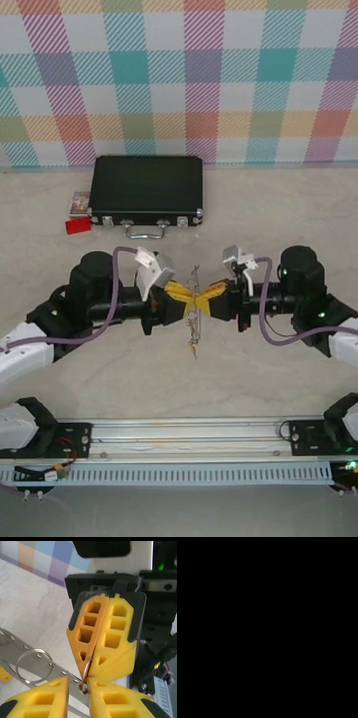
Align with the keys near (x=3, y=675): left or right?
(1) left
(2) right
(1)
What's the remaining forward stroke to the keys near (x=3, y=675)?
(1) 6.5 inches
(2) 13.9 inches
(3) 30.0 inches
(1)
